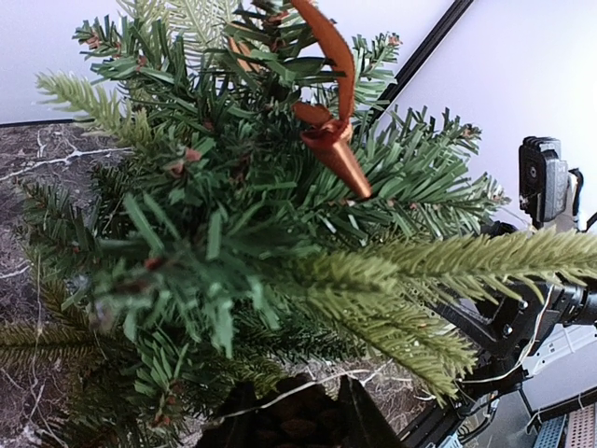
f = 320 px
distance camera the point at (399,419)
443mm.
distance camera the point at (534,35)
519mm.
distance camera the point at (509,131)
631mm.
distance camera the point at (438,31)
707mm.
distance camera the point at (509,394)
598mm.
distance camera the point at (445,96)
759mm.
